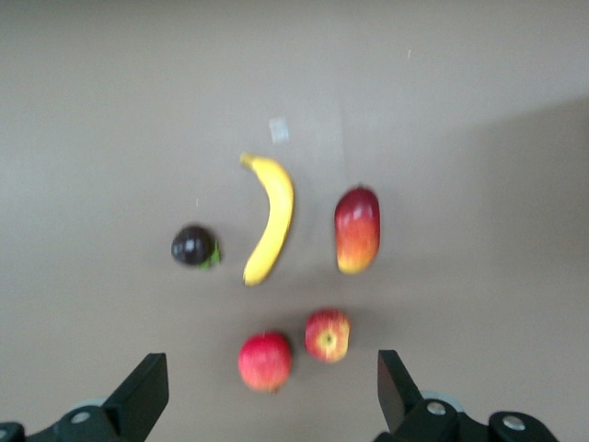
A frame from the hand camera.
Operator: Considering the gripper fingers open to 8 centimetres, is the apple located at x=328, y=324 narrow enough to fit between them?
1: No 2: Yes
Robot: 2
Operator: If the banana located at x=274, y=179 is your reference, is the apple located at x=328, y=324 up or down in this image?
1: down 2: up
Robot: 1
